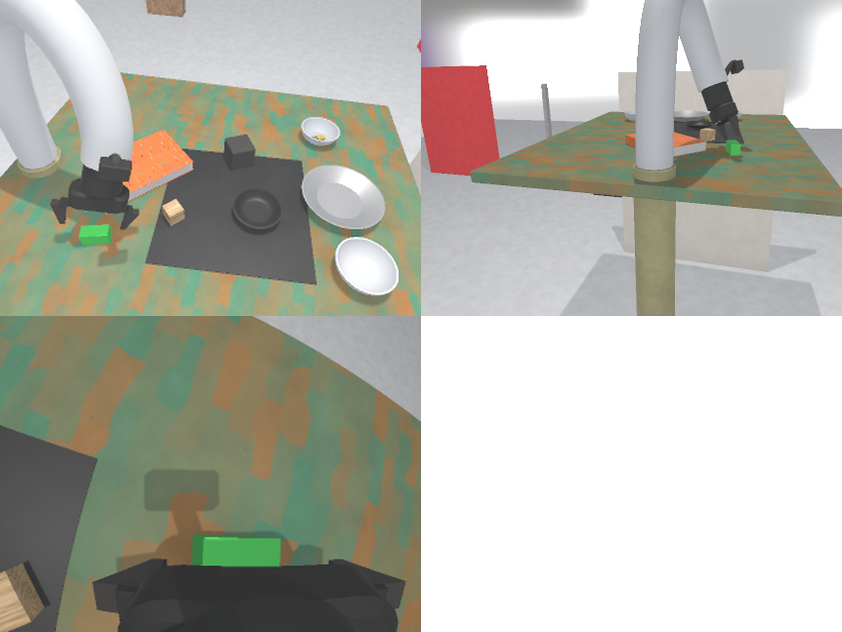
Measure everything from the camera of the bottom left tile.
Report the distance the block at (235, 550) lies ahead of the fingertips along the gripper's heading. approx. 0.9 cm
Move the jaws to point at the block at (235, 550): how far each way? left: 0.7 cm and up: 0.5 cm
